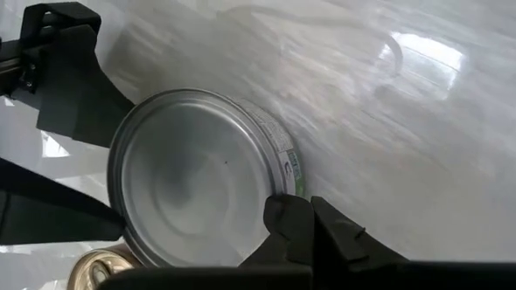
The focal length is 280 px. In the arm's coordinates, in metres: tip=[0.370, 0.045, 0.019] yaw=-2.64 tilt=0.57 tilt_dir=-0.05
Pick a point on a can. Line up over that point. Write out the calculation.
Can: at (204, 157)
Going straight down, the gripper lands at: (328, 197)
Gap right in the picture ≈ -0.041 m
Gap up in the picture ≈ 0.019 m
Picture right, in the arm's axes = (cos(yaw), sin(yaw)) = (cos(-2.64), sin(-2.64)) = (-0.877, -0.481)
Picture up, in the arm's axes = (-sin(yaw), cos(yaw)) = (0.481, -0.877)
Move = gap right × picture right + gap up × picture up = -0.041 × (-0.877, -0.481) + 0.019 × (0.481, -0.877) = (0.045, 0.003) m
New position = tip + move = (0.370, 0.045) + (0.045, 0.003) = (0.415, 0.048) m
Distance to move = √(0.045² + 0.003²) = 0.045 m
Already lined up (within 0.02 m)? 0.045 ≥ 0.02, so no
